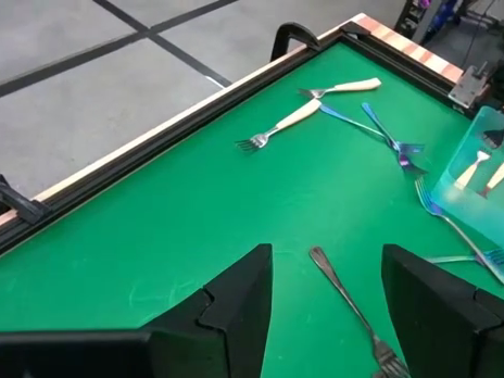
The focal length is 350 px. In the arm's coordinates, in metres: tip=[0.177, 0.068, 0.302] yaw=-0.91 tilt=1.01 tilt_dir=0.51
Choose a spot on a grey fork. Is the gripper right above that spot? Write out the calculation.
Grey fork: pixel (394, 368)
Going straight down, the gripper lands: below the picture
Offset right in the picture ≈ 0.181 m
Offset up in the picture ≈ 0.037 m
Picture right, in the arm's axes = (cos(yaw), sin(yaw)) = (cos(-0.91), sin(-0.91)) = (0.614, -0.790)
Picture up, in the arm's axes = (-sin(yaw), cos(yaw)) = (0.790, 0.614)
Move = offset right × picture right + offset up × picture up = 0.181 × (0.614, -0.790) + 0.037 × (0.790, 0.614) = (0.140, -0.120) m
Goal = tip + move = (0.177, 0.068) + (0.140, -0.120) = (0.317, -0.052) m
Length of the move = √(0.140² + (-0.120)²) = 0.184 m
Lined up (within 0.02 m)? 0.184 ≥ 0.02, so no
